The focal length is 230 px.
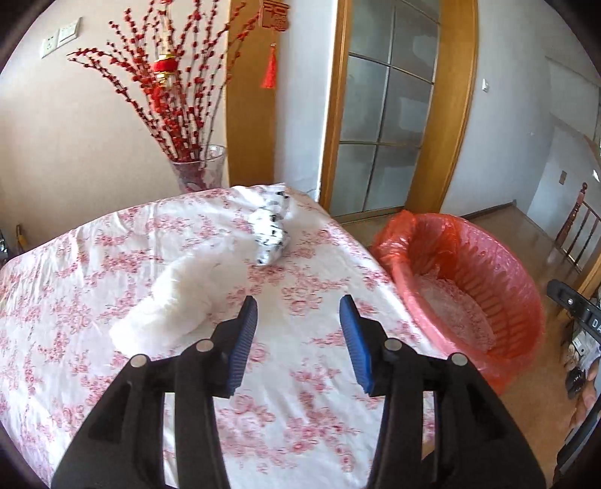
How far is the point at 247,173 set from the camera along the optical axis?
0.750 meters

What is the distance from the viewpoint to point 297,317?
0.199 metres

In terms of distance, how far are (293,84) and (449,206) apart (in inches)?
58.37

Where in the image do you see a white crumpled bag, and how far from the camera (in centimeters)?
(177, 305), 15.9 centimeters

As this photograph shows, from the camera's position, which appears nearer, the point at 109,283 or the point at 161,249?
the point at 109,283

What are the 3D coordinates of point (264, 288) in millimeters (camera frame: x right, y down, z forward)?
(-33, 42, 223)

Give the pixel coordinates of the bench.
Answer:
(94, 271)

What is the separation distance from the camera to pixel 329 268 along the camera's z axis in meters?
0.251

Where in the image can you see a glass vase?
[197, 169]

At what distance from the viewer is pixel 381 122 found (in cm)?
116.2

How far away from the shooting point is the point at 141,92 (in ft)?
1.468

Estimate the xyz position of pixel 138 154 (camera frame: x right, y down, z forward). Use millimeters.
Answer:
(-508, -290, 563)

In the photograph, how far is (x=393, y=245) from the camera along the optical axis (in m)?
0.263

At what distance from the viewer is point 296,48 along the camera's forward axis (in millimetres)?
540

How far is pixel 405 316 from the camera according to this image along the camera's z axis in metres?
0.203

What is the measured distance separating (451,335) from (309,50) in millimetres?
827

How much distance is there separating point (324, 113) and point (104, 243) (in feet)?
2.537

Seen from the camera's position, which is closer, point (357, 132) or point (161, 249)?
point (161, 249)

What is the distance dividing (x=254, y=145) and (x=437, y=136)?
124.8cm

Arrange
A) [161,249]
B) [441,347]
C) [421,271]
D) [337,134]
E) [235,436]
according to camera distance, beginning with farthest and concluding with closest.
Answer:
1. [337,134]
2. [421,271]
3. [161,249]
4. [441,347]
5. [235,436]
